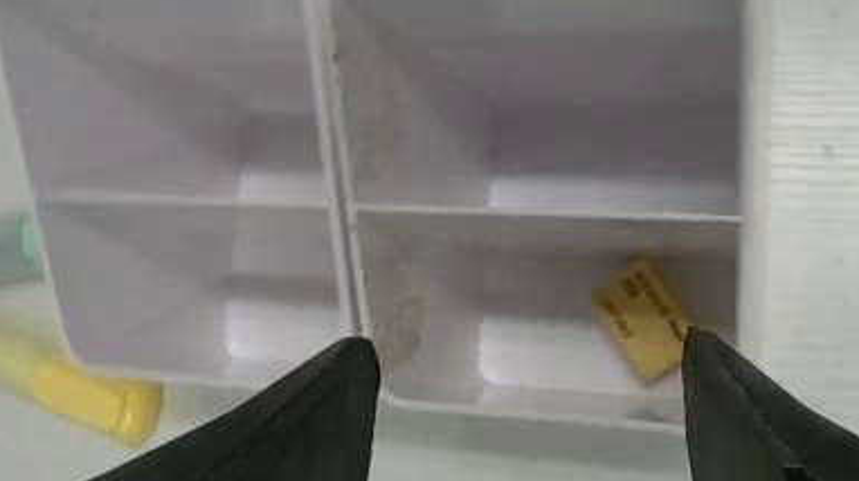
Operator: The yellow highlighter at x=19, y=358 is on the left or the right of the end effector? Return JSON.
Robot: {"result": "left"}
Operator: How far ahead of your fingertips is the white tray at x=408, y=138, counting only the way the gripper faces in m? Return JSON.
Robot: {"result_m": 0.093}
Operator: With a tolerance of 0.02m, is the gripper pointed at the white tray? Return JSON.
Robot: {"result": false}
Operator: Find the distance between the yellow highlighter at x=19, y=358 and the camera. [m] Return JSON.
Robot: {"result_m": 0.328}
